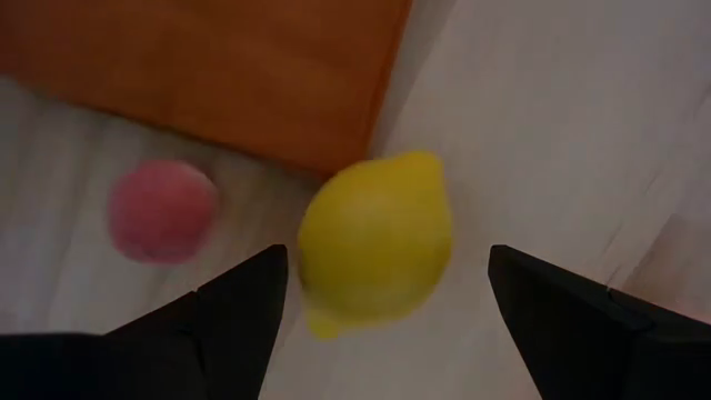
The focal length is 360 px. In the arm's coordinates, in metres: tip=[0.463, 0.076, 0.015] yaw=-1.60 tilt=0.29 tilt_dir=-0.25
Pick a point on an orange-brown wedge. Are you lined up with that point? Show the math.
Orange-brown wedge: at (222, 67)
Going straight down, the gripper lands at: (391, 266)
Offset right in the picture: about -0.050 m
Offset up in the picture: about 0.060 m
Picture right, in the arm's axes = (cos(yaw), sin(yaw)) = (cos(-1.60), sin(-1.60)) = (-0.029, -1.000)
Picture up, in the arm's axes = (-sin(yaw), cos(yaw)) = (1.000, -0.029)
Move = offset right * picture right + offset up * picture up = -0.050 * (-0.029, -1.000) + 0.060 * (1.000, -0.029) = (0.061, 0.048) m
New position = tip + move = (0.463, 0.076) + (0.061, 0.048) = (0.524, 0.124) m
Distance to move = sqrt(0.061^2 + 0.048^2) = 0.078 m
Lined up (within 0.02 m)? 0.078 >= 0.02, so no
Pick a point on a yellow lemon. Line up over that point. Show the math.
Yellow lemon: at (376, 241)
Going straight down, the gripper lands at: (391, 266)
Offset right in the picture: about -0.007 m
Offset up in the picture: about 0.012 m
Picture right, in the arm's axes = (cos(yaw), sin(yaw)) = (cos(-1.60), sin(-1.60)) = (-0.029, -1.000)
Picture up, in the arm's axes = (-sin(yaw), cos(yaw)) = (1.000, -0.029)
Move = offset right * picture right + offset up * picture up = -0.007 * (-0.029, -1.000) + 0.012 * (1.000, -0.029) = (0.012, 0.007) m
New position = tip + move = (0.463, 0.076) + (0.012, 0.007) = (0.475, 0.083) m
Distance to move = sqrt(0.012^2 + 0.007^2) = 0.014 m
Lined up before the move (within 0.02 m)? 0.014 < 0.02, so yes
